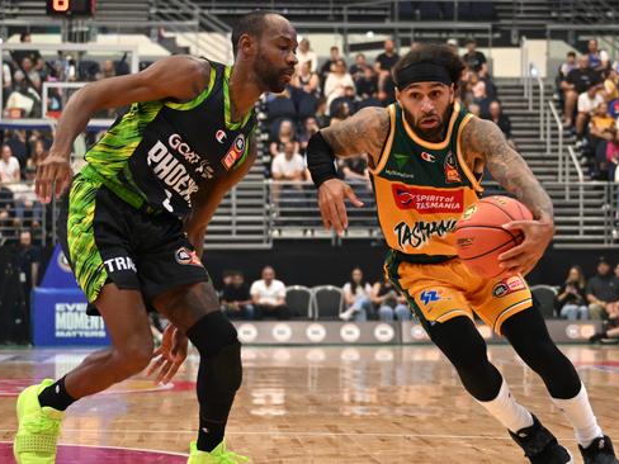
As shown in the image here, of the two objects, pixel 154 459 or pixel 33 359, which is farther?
pixel 33 359

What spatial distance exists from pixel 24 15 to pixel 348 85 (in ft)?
28.7

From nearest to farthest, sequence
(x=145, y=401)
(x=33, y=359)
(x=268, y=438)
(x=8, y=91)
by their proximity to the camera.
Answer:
(x=268, y=438) < (x=145, y=401) < (x=33, y=359) < (x=8, y=91)

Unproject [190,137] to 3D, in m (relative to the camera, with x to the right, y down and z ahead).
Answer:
(-0.53, -0.43, 5.66)

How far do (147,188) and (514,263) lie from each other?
5.55 ft

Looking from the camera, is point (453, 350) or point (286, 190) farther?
point (286, 190)

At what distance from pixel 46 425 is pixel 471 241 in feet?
6.74

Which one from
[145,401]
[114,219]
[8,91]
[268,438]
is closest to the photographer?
[114,219]

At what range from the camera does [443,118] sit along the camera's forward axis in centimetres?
594

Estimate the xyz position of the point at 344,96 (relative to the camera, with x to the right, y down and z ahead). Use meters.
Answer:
(0.65, -2.50, 23.16)

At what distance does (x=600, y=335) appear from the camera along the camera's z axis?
20.1 metres

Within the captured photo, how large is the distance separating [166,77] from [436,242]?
1546 mm

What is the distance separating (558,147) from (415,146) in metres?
19.2

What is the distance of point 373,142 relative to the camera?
6053mm

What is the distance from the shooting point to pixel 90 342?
1881cm

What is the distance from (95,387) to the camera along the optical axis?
557 centimetres

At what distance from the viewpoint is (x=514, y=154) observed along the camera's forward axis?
19.1 feet

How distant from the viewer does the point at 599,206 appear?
2305 centimetres

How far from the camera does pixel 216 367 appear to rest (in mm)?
5553

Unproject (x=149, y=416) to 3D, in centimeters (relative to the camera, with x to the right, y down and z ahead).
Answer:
(-111, 127, 867)

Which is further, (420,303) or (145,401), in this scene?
(145,401)

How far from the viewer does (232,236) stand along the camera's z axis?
22.3m

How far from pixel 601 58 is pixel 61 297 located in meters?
12.7
